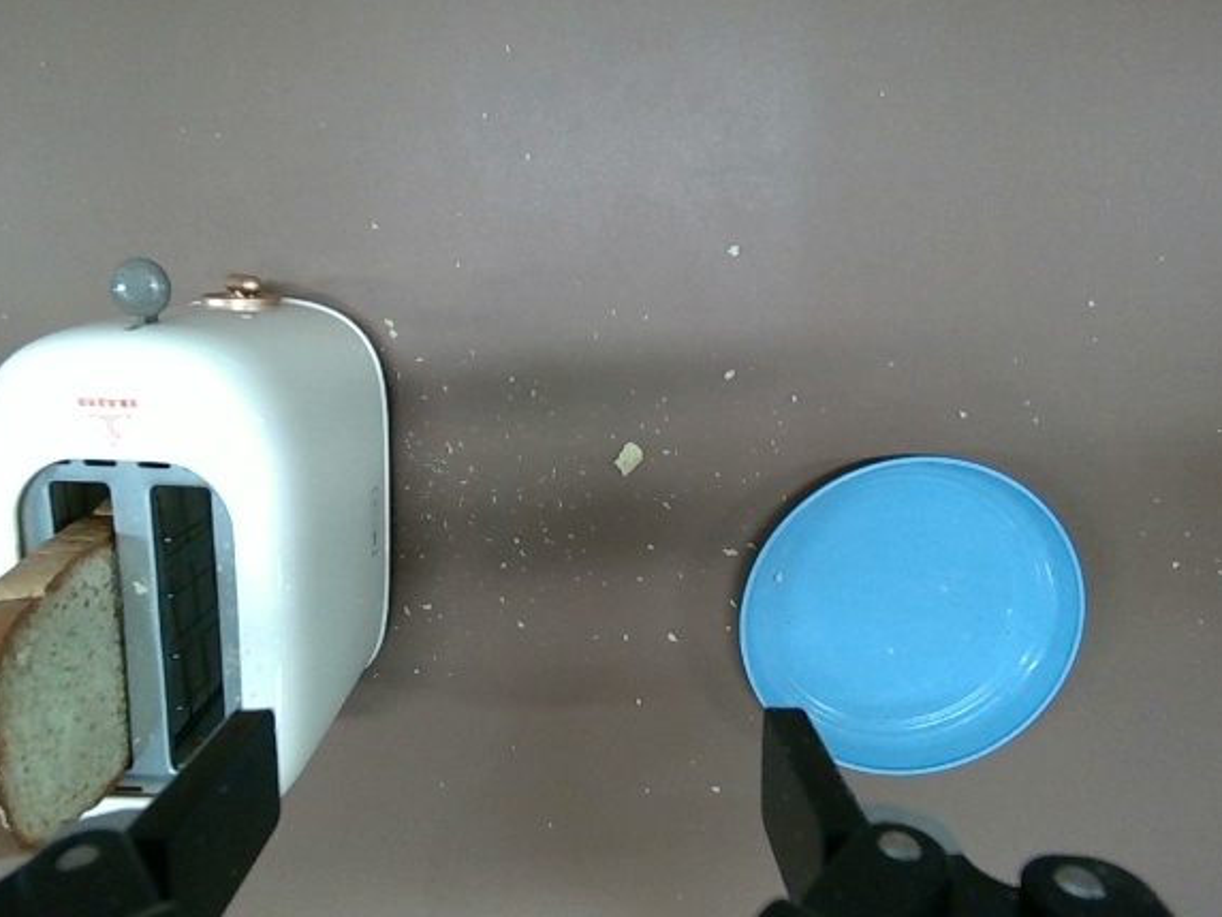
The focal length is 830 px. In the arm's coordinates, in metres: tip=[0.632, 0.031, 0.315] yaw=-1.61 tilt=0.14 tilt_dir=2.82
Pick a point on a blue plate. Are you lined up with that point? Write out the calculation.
Blue plate: at (913, 612)
Spot straight below the gripper: (579, 396)
Gap right in the image ≈ 0.199 m
Gap up in the image ≈ -0.133 m
Image right, in the arm's axes = (cos(yaw), sin(yaw)) = (cos(-1.61), sin(-1.61)) = (-0.039, -0.999)
Image up, in the arm's axes = (-sin(yaw), cos(yaw)) = (0.999, -0.039)
Move = gap right · image right + gap up · image up = 0.199 · (-0.039, -0.999) + (-0.133) · (0.999, -0.039) = (-0.141, -0.194) m
Target = tip + move = (0.632, 0.031) + (-0.141, -0.194) = (0.491, -0.163) m
Distance to move = √((-0.141)² + (-0.194)²) = 0.240 m
Lined up (within 0.02 m)? 0.240 ≥ 0.02, so no
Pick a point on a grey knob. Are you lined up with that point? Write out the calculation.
Grey knob: at (137, 285)
Spot straight below the gripper: (579, 396)
Gap right in the image ≈ -0.170 m
Gap up in the image ≈ 0.076 m
Image right, in the arm's axes = (cos(yaw), sin(yaw)) = (cos(-1.61), sin(-1.61)) = (-0.039, -0.999)
Image up, in the arm's axes = (-sin(yaw), cos(yaw)) = (0.999, -0.039)
Move = gap right · image right + gap up · image up = -0.170 · (-0.039, -0.999) + 0.076 · (0.999, -0.039) = (0.083, 0.167) m
Target = tip + move = (0.632, 0.031) + (0.083, 0.167) = (0.715, 0.198) m
Distance to move = √(0.083² + 0.167²) = 0.186 m
Lined up (within 0.02 m)? 0.186 ≥ 0.02, so no
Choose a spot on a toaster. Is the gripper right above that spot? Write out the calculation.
Toaster: at (223, 415)
Spot straight below the gripper: (579, 396)
Gap right in the image ≈ -0.132 m
Gap up in the image ≈ 0.027 m (as if seen from straight overhead; perspective puts the point's pixel below the landing spot)
Image right, in the arm's axes = (cos(yaw), sin(yaw)) = (cos(-1.61), sin(-1.61)) = (-0.039, -0.999)
Image up, in the arm's axes = (-sin(yaw), cos(yaw)) = (0.999, -0.039)
Move = gap right · image right + gap up · image up = -0.132 · (-0.039, -0.999) + 0.027 · (0.999, -0.039) = (0.032, 0.131) m
Target = tip + move = (0.632, 0.031) + (0.032, 0.131) = (0.664, 0.162) m
Distance to move = √(0.032² + 0.131²) = 0.135 m
Lined up (within 0.02 m)? 0.135 ≥ 0.02, so no
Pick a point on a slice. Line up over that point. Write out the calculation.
Slice: at (28, 680)
Spot straight below the gripper: (579, 396)
Gap right in the image ≈ -0.187 m
Gap up in the image ≈ -0.055 m
Image right, in the arm's axes = (cos(yaw), sin(yaw)) = (cos(-1.61), sin(-1.61)) = (-0.039, -0.999)
Image up, in the arm's axes = (-sin(yaw), cos(yaw)) = (0.999, -0.039)
Move = gap right · image right + gap up · image up = -0.187 · (-0.039, -0.999) + (-0.055) · (0.999, -0.039) = (-0.048, 0.189) m
Target = tip + move = (0.632, 0.031) + (-0.048, 0.189) = (0.584, 0.220) m
Distance to move = √((-0.048)² + 0.189²) = 0.195 m
Already lined up (within 0.02 m)? 0.195 ≥ 0.02, so no
